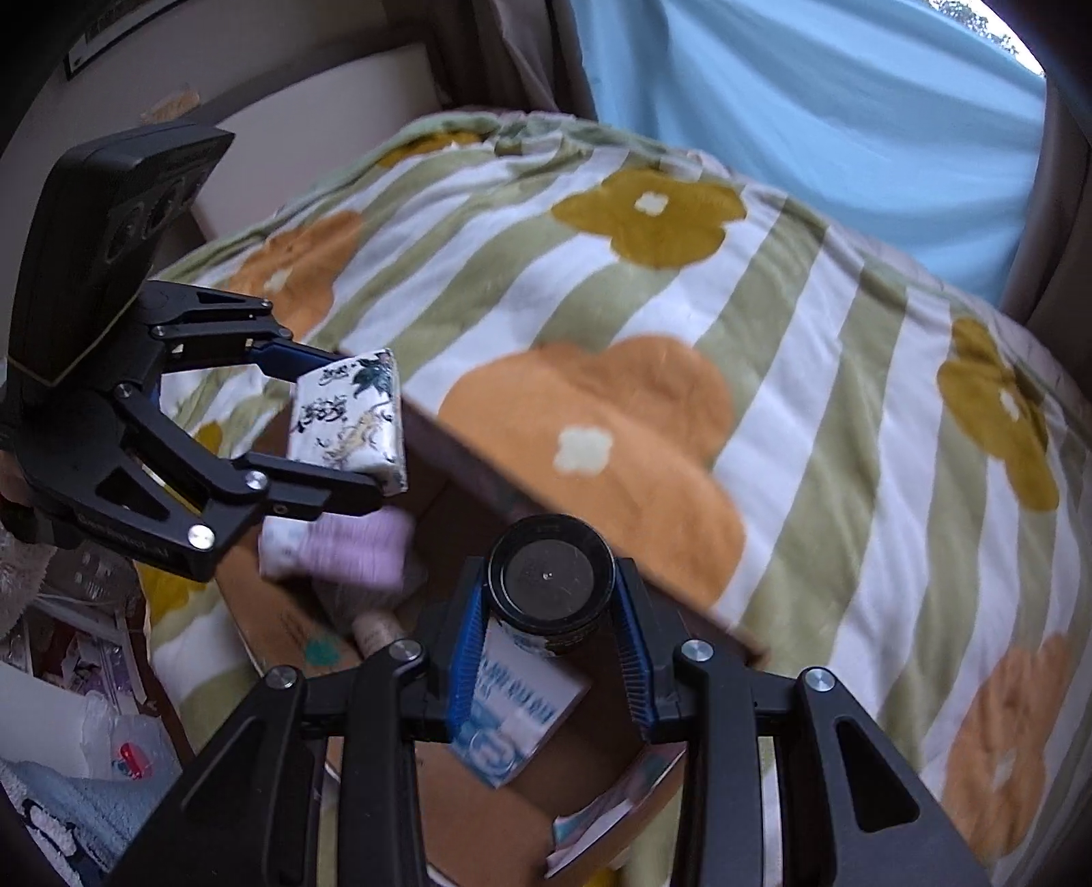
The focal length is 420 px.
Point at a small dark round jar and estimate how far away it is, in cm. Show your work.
Location: (551, 568)
Edges: (508, 529), (593, 631)
Apparent size = √((593 − 508)² + (631 − 529)²) = 133 px
Actual size ≈ 3.6 cm
Depth = focal length × actual size ÷ apparent size = 420 × 3.6 ÷ 133 = 11.4 cm
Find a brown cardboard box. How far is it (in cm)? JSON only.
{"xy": [461, 814], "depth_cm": 15.5}
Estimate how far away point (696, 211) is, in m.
0.465
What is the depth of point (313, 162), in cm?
56.4
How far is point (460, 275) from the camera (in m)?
0.441
